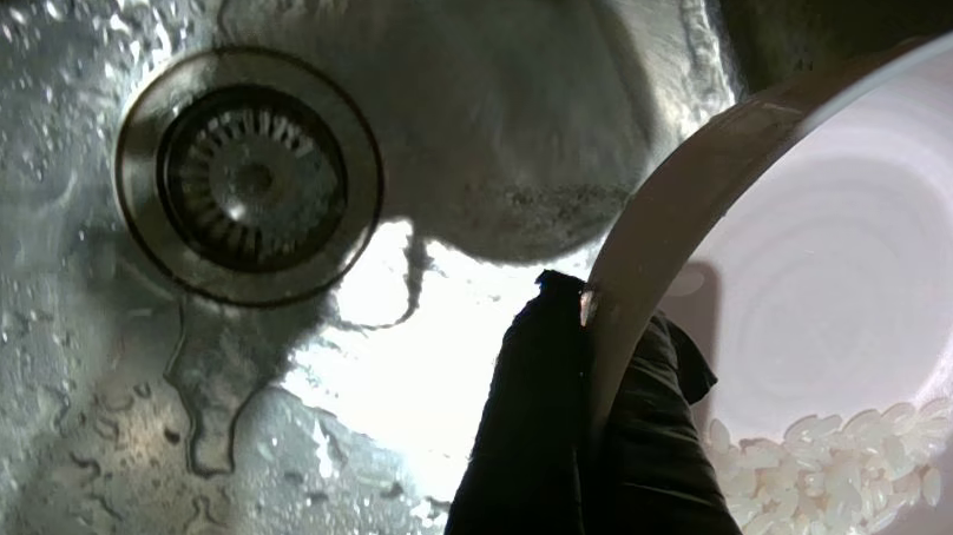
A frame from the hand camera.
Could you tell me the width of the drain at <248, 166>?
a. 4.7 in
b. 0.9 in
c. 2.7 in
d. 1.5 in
a. 4.7 in
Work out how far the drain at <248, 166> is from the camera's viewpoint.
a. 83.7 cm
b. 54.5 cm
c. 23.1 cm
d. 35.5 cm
d. 35.5 cm
